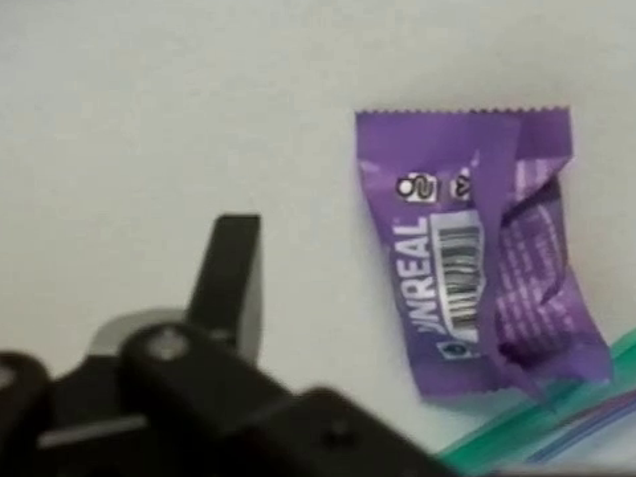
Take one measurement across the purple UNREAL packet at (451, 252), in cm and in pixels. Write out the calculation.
Real size ≈ 4.0 cm
Edge pixels: (386, 263), (564, 234)
Size in pixels = √((564 − 386)² + (263 − 234)²) = 180 px
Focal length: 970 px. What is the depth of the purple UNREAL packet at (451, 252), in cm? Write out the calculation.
Distance from the camera = focal length × real size ÷ size in pixels = 970 × 4.0 ÷ 180 = 21.6 cm
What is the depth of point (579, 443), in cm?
23.7
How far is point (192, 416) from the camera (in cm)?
10.2
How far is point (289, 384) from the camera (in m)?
0.248
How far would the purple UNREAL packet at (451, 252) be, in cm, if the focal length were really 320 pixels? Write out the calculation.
Distance from the camera = focal length × real size ÷ size in pixels = 320 × 4.0 ÷ 180 = 7.1 cm
